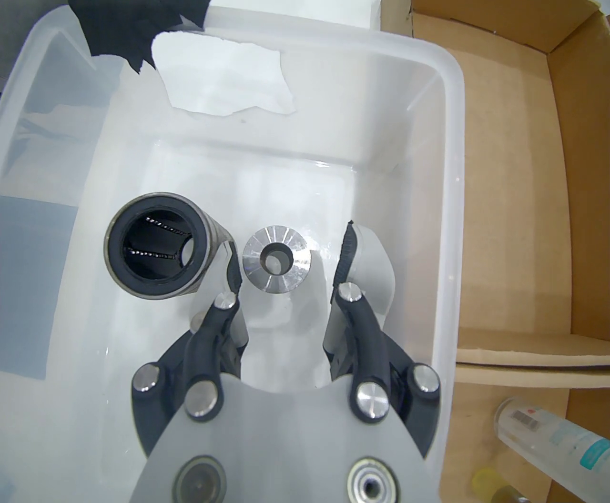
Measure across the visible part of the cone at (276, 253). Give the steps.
True span ≈ 3.8 cm
Endpoints: (276, 225), (276, 294)
Span in the image = 294 - 225 = 69 px
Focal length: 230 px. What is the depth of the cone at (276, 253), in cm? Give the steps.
Depth = focal length * true span / span in the image = 230 * 3.8 / 69 = 12.7 cm
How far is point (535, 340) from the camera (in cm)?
15.9
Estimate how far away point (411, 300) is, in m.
0.101
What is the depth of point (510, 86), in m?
0.209
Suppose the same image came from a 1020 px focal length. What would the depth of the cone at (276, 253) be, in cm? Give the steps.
Depth = focal length * true span / span in the image = 1020 * 3.8 / 69 = 56.2 cm
